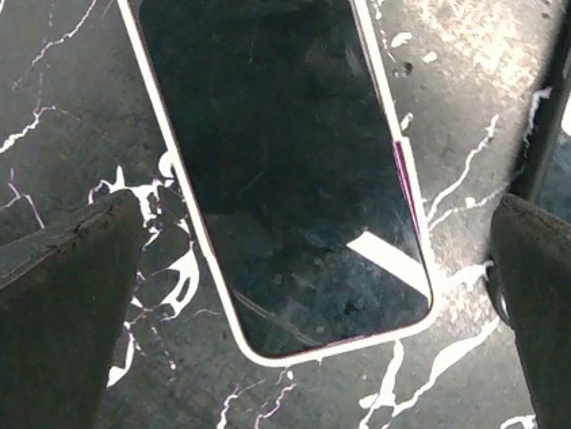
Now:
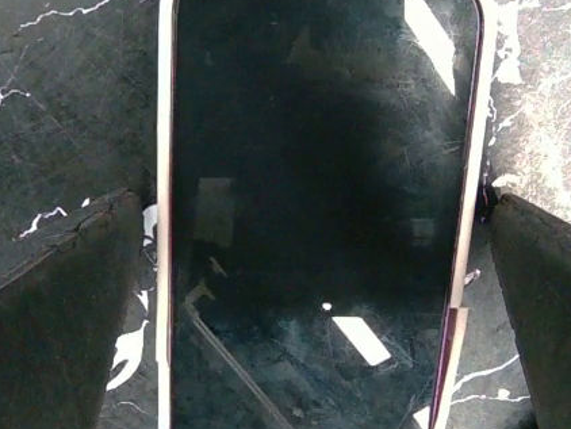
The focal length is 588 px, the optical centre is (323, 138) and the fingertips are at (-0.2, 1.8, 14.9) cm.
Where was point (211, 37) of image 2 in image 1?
[158, 12]
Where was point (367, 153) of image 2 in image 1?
[291, 54]
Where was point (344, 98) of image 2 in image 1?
[263, 18]
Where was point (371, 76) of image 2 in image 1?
out of view
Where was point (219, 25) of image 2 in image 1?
[160, 1]
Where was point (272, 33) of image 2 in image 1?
out of view
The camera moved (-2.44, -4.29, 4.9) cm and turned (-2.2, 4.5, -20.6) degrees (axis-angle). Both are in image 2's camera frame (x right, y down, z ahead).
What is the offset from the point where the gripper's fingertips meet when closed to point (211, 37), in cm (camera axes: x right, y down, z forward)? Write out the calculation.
Same point in image 1: (158, 12)
Lens distortion: small
Corrected for the turn = (158, 12) rotated by (2.2, -4.5, 20.6) degrees = (167, -75)
Shift in y = -75 - 37 = -112 px
Pixels from centre = -75 - 138 = -213 px
Depth = (focal length * move down - pixels from centre * move ahead) / shift = (588 * (-4.29) - (-213) * 4.9) / (-112) = (-2522.52 - (-1043.7)) / (-112) = -1478.82 / (-112) = 13.2 cm
Right of the camera = (x - centre x) * depth / focal length = (211 - 323) * 13.2 / 588 = -2.5 cm
Down from the camera = (y - centre y) * depth / focal length = (37 - 138) * 13.2 / 588 = -2.3 cm
Offset = (right, down, depth) - fingertips = (-2.5, -2.3, 13.2) - (-0.2, 1.8, 14.9) = (-2.3, -4.1, -1.7) cm
Between the fingers? no
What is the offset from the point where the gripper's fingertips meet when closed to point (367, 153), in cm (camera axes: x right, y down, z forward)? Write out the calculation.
Same point in image 1: (291, 54)
Lens distortion: small
Corrected for the turn = (291, 54) rotated by (2.2, -4.5, 20.6) degrees = (281, 17)
Shift in y = 17 - 153 = -136 px
Pixels from centre = 17 - 138 = -121 px
Depth = (focal length * move down - pixels from centre * move ahead) / shift = (588 * (-4.29) - (-121) * 4.9) / (-136) = (-2522.52 - (-592.9)) / (-136) = -1929.62 / (-136) = 14.2 cm
Right of the camera = (x - centre x) * depth / focal length = (367 - 323) * 14.2 / 588 = 1.1 cm
Down from the camera = (y - centre y) * depth / focal length = (153 - 138) * 14.2 / 588 = 0.4 cm
Offset = (right, down, depth) - fingertips = (1.1, 0.4, 14.2) - (-0.2, 1.8, 14.9) = (1.3, -1.4, -0.7) cm
Between the fingers? maybe
